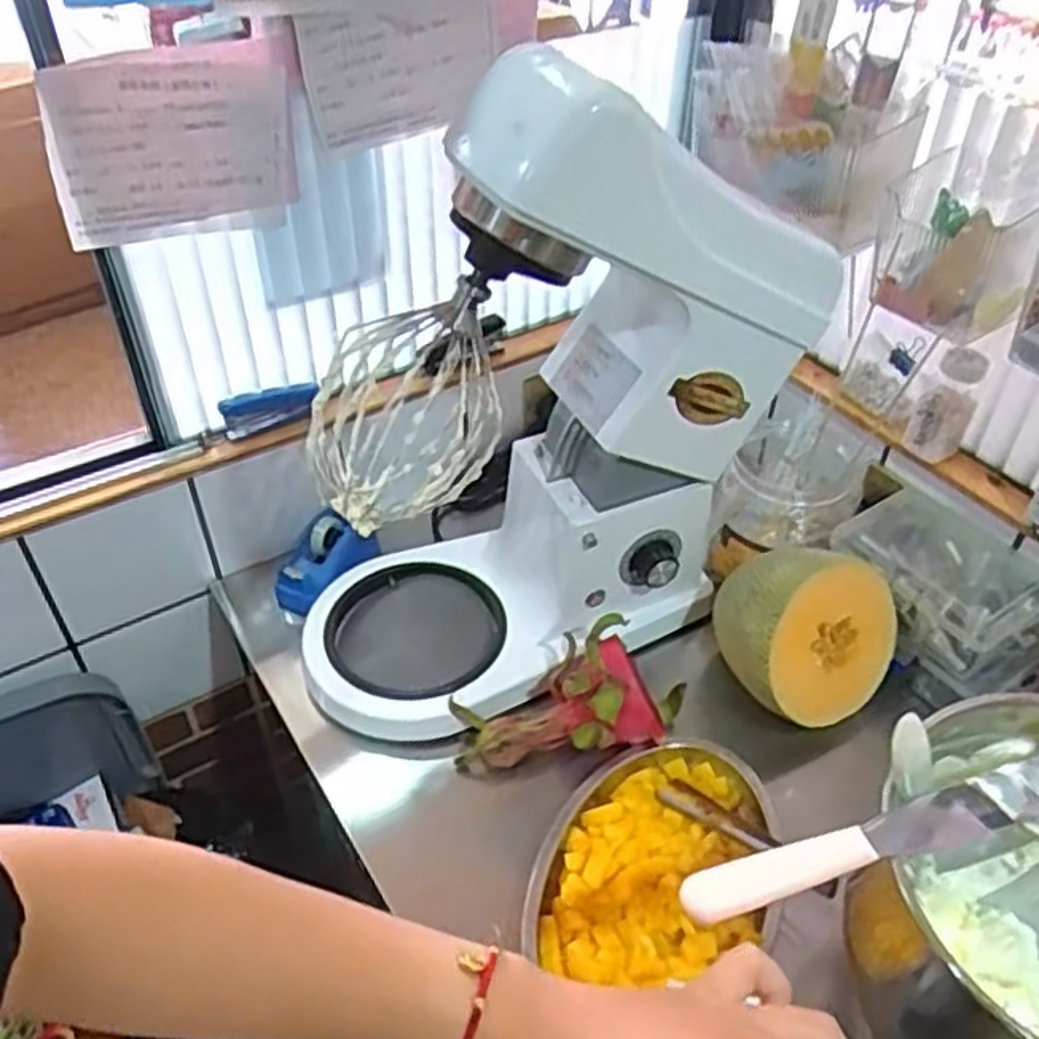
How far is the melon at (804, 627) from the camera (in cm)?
80.2
